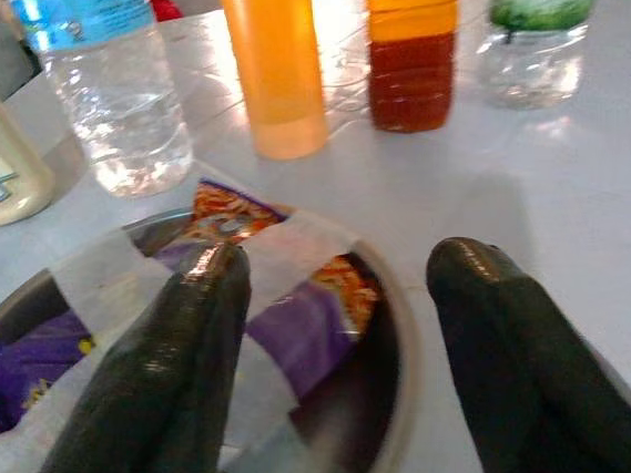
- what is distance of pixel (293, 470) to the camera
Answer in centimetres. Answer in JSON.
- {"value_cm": 12.9}
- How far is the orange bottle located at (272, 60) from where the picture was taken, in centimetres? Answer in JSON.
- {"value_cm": 25.1}
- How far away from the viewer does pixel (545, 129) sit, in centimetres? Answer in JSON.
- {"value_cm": 28.2}
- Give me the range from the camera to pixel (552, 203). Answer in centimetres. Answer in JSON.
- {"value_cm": 22.7}
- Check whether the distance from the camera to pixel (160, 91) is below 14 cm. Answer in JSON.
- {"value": false}
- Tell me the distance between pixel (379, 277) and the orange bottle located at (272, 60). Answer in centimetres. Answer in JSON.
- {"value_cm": 14.9}
